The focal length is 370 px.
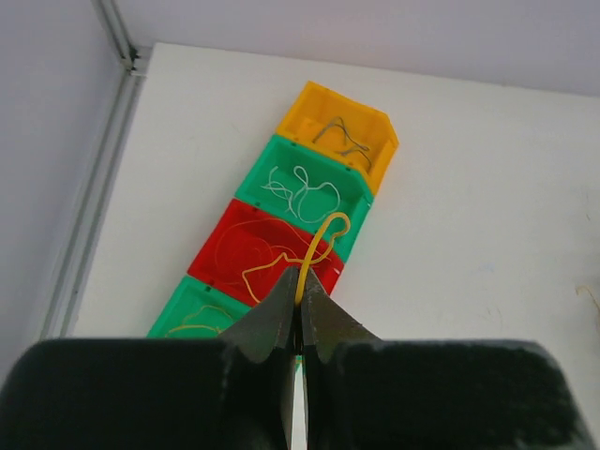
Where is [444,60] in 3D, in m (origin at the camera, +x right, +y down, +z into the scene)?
(0.275, -0.328, 0.702)

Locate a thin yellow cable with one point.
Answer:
[325,234]

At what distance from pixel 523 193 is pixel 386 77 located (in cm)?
33.7

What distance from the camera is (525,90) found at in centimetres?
75.0

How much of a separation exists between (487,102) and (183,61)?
597 millimetres

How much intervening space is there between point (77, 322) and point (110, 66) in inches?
18.01

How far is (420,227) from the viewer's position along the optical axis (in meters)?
0.604

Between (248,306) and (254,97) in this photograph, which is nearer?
(248,306)

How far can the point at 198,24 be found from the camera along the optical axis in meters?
0.654

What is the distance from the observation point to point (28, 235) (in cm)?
49.0

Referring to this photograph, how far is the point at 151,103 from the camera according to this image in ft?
2.118

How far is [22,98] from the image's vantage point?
0.453 meters

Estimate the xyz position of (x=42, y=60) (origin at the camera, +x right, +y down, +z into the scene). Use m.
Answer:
(-0.344, -0.226, 0.483)

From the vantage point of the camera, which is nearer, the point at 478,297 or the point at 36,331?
the point at 36,331

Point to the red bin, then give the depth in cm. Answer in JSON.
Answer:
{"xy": [246, 245], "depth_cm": 53.0}

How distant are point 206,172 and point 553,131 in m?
0.668

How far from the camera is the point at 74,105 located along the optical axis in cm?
56.6

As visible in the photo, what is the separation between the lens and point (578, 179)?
2.220ft

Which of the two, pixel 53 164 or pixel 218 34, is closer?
pixel 53 164
